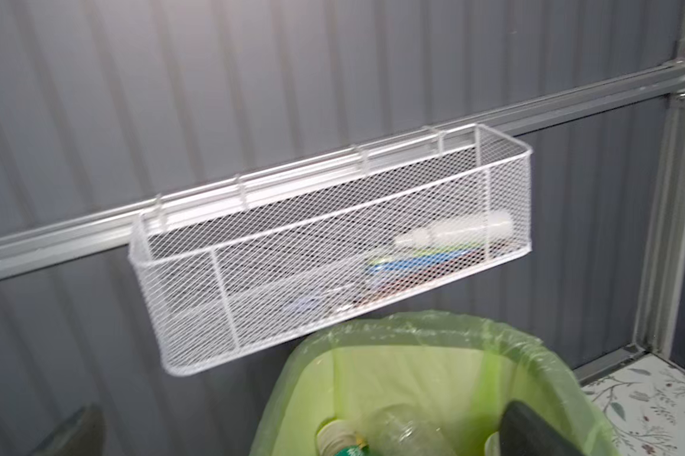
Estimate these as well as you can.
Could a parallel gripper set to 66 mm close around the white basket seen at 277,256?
no
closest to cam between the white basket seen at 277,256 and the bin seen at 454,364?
the white basket
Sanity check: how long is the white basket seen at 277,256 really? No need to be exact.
about 38 cm
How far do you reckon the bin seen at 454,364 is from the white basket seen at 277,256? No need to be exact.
about 22 cm
